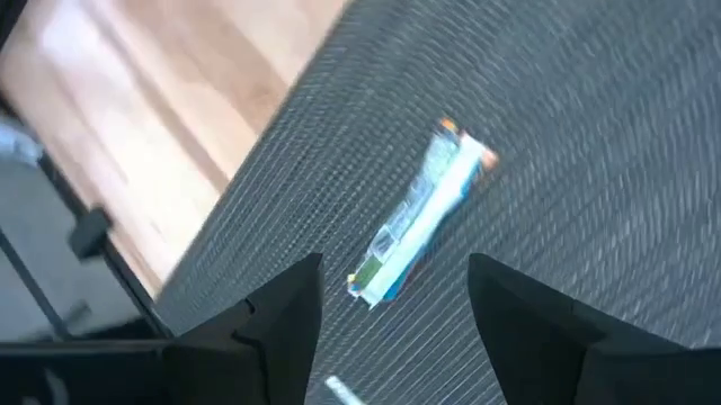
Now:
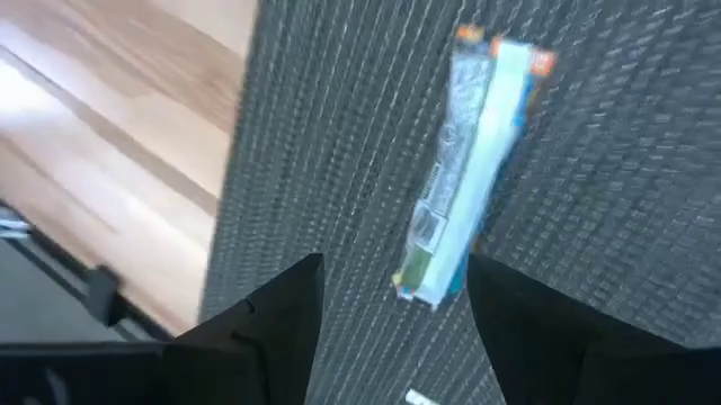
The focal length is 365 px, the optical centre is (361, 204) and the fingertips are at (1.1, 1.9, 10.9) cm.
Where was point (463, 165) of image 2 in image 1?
[420, 208]
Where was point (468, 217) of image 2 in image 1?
[414, 244]
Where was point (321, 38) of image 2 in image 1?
[351, 92]
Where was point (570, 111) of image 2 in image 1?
[499, 195]
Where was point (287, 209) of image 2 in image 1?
[283, 205]
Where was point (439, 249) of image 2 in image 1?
[388, 262]
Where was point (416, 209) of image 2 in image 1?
[380, 230]
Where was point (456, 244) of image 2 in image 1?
[401, 261]
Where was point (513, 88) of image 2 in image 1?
[466, 167]
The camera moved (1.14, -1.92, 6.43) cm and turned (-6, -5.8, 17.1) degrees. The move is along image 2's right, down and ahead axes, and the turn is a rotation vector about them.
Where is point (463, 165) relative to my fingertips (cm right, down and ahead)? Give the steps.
In image 1: (420, 208)
Lens distortion: small
Corrected for the turn = (420, 208) rotated by (6, 5.8, -17.1) degrees = (451, 146)
Parallax in y = 146 − 165 = -19 px
Pixels from centre = 146 − 204 = -58 px
Depth = (focal length × move down − pixels from centre × move ahead) ÷ parallax = (365 × (-1.92) − (-58) × 6.43) ÷ (-19) = (-700.8 − (-372.94)) ÷ (-19) = -327.86 ÷ (-19) = 17.3 cm
Right of the camera = (x − centre x) × depth ÷ focal length = (463 − 361) × 17.3 ÷ 365 = 4.8 cm
Down from the camera = (y − centre y) × depth ÷ focal length = (165 − 204) × 17.3 ÷ 365 = -1.8 cm
Offset = (right, down, depth) − fingertips = (4.8, -1.8, 17.3) − (1.1, 1.9, 10.9) = (3.7, -3.7, 6.4) cm
If I closed now, would that point be between the fingertips? no
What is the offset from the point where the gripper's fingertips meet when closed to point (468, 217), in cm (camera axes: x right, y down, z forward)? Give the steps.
In image 1: (414, 244)
Lens distortion: small
Corrected for the turn = (414, 244) rotated by (6, 5.8, -17.1) degrees = (456, 183)
Parallax in y = 183 − 217 = -34 px
Pixels from centre = 183 − 204 = -21 px
Depth = (focal length × move down − pixels from centre × move ahead) ÷ parallax = (365 × (-1.92) − (-21) × 6.43) ÷ (-34) = (-700.8 − (-135.03)) ÷ (-34) = -565.77 ÷ (-34) = 16.6 cm
Right of the camera = (x − centre x) × depth ÷ focal length = (468 − 361) × 16.6 ÷ 365 = 4.9 cm
Down from the camera = (y − centre y) × depth ÷ focal length = (217 − 204) × 16.6 ÷ 365 = 0.6 cm
Offset = (right, down, depth) − fingertips = (4.9, 0.6, 16.6) − (1.1, 1.9, 10.9) = (3.8, -1.3, 5.7) cm
If I closed now, would that point be between the fingertips? no
